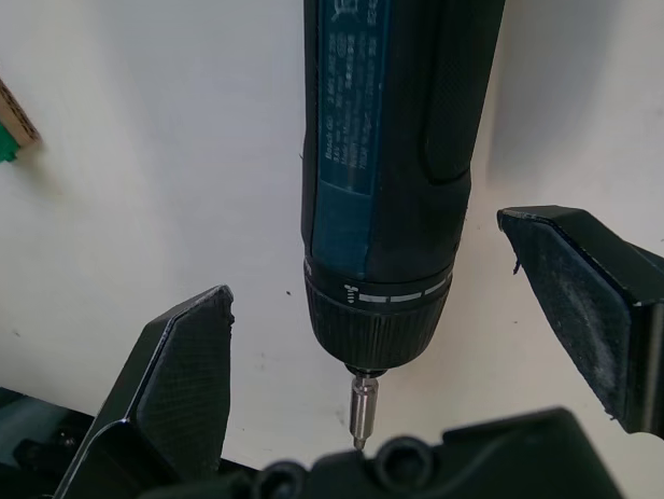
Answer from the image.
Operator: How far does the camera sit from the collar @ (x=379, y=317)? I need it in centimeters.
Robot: 10.9 centimeters.
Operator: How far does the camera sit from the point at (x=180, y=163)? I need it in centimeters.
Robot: 15.3 centimeters.
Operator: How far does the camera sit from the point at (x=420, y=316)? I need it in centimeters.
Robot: 11.6 centimeters.
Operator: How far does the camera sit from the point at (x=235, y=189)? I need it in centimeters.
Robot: 15.2 centimeters.
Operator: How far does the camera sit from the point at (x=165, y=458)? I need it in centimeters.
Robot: 6.7 centimeters.
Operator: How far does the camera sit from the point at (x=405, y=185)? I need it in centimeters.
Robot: 9.4 centimeters.
